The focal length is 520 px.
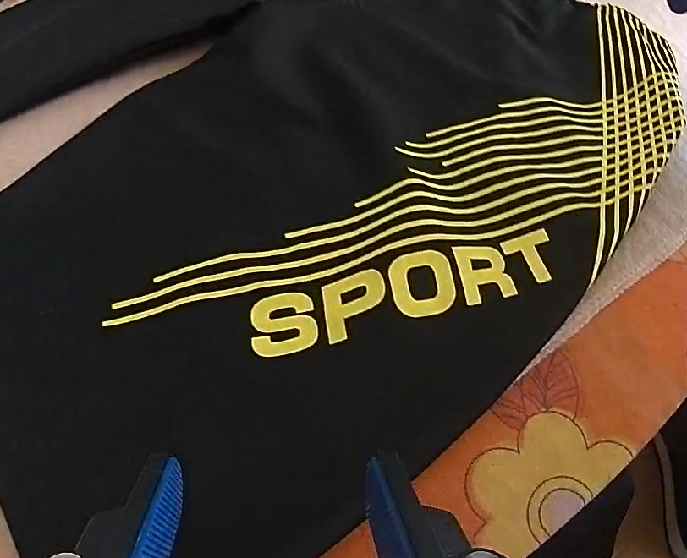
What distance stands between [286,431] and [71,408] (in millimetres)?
76

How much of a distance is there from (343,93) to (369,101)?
0.52 inches

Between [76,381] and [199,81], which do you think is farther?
[199,81]

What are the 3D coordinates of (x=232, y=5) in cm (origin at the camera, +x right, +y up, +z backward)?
(-6.3, 17.3, -28.7)

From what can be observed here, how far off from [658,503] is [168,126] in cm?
62.5

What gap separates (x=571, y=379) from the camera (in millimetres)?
178

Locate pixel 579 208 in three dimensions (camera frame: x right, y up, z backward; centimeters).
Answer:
(10.8, 3.3, -21.7)

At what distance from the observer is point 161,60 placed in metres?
0.286

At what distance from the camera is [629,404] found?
6.78 inches

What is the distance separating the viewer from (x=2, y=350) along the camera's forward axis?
0.549 ft

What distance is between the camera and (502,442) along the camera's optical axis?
16.3cm

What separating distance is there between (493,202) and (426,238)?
0.039 meters

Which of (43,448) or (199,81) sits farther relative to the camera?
(199,81)

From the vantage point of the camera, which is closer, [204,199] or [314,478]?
[314,478]

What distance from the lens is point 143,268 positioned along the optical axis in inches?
7.49

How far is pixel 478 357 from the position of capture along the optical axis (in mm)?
177

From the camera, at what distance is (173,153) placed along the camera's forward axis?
0.736ft

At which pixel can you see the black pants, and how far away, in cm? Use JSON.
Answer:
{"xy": [285, 142], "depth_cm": 22.9}

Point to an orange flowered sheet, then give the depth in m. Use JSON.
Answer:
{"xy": [581, 445], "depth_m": 0.163}
